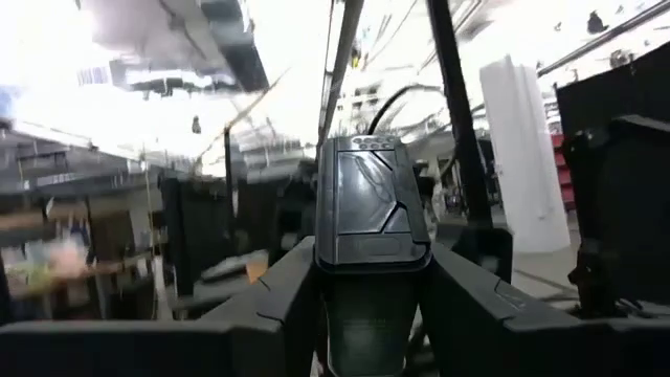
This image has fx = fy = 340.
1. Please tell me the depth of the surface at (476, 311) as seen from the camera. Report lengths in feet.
0.2
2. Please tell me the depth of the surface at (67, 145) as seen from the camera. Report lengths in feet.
11.4
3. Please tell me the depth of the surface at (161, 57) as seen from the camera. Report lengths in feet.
10.0
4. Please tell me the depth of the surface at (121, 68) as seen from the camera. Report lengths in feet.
10.0
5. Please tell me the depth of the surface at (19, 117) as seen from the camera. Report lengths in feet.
10.1
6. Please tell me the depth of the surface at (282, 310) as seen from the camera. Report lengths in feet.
0.2
